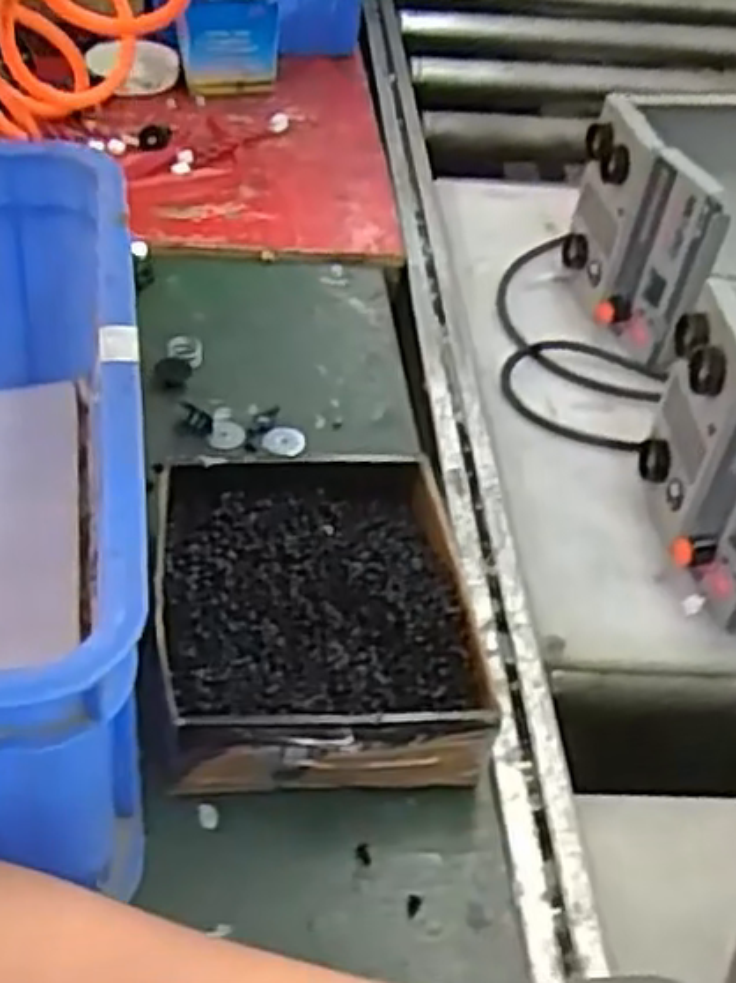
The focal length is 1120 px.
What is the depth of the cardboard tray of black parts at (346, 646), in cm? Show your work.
Edges: (153, 663), (491, 663)
Real size: about 19.3 cm
Apparent size = 491 - 153 = 338 px
Distance from the camera = focal length * real size / apparent size = 1120 * 19.3 / 338 = 64.0 cm
